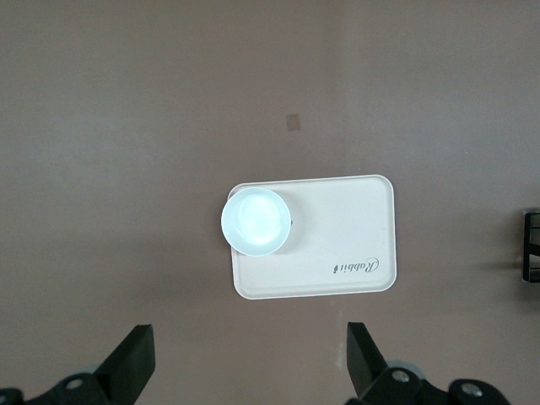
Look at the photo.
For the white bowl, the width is 121 mm.
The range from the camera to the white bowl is 593 mm.
